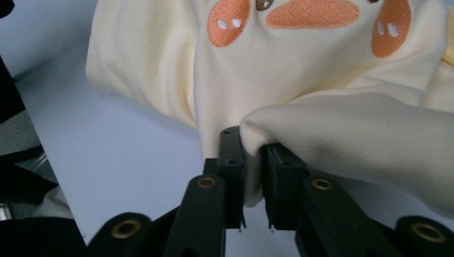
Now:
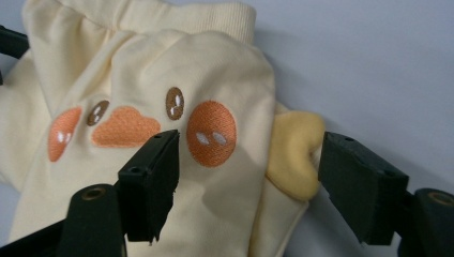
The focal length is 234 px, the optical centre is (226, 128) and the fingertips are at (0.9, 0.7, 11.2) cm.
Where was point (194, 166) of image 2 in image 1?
[367, 55]
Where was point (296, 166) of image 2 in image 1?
out of view
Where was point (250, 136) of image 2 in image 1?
[421, 27]
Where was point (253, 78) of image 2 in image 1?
out of view
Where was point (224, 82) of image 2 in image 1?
out of view
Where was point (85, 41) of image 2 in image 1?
out of view
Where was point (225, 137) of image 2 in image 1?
[398, 29]
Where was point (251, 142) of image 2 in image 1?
[421, 34]
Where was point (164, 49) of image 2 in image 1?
out of view
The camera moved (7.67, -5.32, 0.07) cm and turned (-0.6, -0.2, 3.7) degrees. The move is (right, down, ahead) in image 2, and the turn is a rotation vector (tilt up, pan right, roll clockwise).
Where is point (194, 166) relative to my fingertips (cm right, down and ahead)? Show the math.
Match in image 1: (367, 55)
Lens distortion: small
With the camera's turn undone = (367, 55) rotated by (0.6, 0.2, -3.7) degrees = (363, 43)
Parallax in x = 363 - 194 = 169 px
Pixels from centre = 363 - 226 = 137 px
Depth = (focal length · move right - pixels from centre · move ahead) / parallax = (234 · 7.67 - 137 · 0.07) / 169 = (1794.78 - 9.59) / 169 = 1785.19 / 169 = 10.6 cm
Right of the camera = (x - centre x) · depth / focal length = (194 - 226) · 10.6 / 234 = -1.4 cm
Down from the camera = (y - centre y) · depth / focal length = (166 - 128) · 10.6 / 234 = 1.7 cm
Offset = (right, down, depth) - fingertips = (-1.4, 1.7, 10.6) - (0.9, 0.7, 11.2) = (-2.3, 1.0, -0.6) cm
Between the fingers? maybe
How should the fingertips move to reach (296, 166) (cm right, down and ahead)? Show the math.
Match in image 1: out of view, so can't triangulate
Estimated depth ≈ 10.2 cm
Right of the camera = (x - centre x) · depth / focal length = (296 - 226) · 10.2 / 234 = 3.1 cm
Down from the camera = (y - centre y) · depth / focal length = (166 - 128) · 10.2 / 234 = 1.7 cm
Offset = (right, down, depth) - fingertips = (3.1, 1.7, 10.2) - (0.9, 0.7, 11.2) = (2.2, 1.0, -1.0) cm
Between the fingers? maybe
